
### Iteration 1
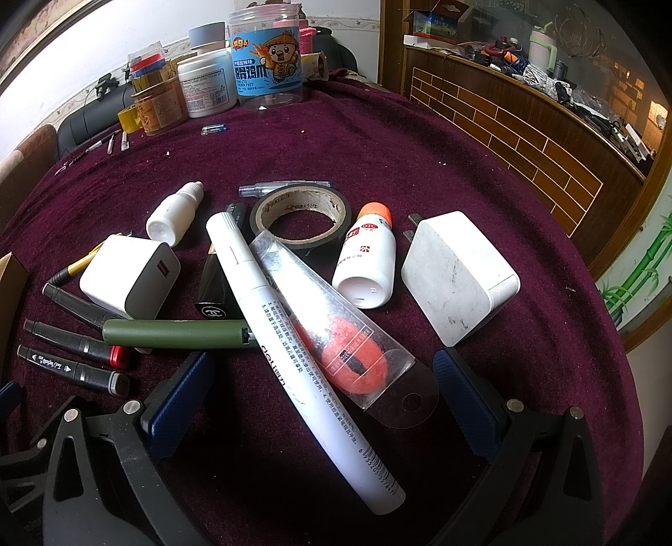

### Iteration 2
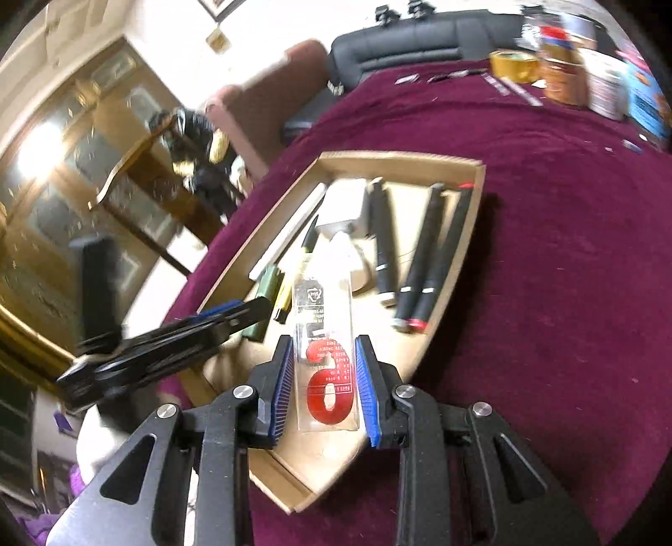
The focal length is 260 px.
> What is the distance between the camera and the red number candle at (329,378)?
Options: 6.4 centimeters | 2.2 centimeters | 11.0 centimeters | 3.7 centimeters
11.0 centimeters
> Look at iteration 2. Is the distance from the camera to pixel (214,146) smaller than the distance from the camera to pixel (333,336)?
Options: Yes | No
No
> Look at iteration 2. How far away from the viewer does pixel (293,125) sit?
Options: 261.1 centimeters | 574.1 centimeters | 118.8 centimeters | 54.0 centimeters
118.8 centimeters
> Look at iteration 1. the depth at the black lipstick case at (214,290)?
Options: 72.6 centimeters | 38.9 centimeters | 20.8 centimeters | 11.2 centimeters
11.2 centimeters
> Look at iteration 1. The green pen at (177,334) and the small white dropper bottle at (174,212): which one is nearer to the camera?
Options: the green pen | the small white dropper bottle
the green pen
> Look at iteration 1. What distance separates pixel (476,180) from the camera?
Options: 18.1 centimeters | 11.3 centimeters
18.1 centimeters
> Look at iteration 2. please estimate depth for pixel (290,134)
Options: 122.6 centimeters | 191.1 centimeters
122.6 centimeters
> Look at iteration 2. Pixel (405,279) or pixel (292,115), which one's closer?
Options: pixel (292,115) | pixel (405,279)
pixel (405,279)
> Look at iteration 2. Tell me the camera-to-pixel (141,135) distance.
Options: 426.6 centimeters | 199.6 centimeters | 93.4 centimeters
199.6 centimeters
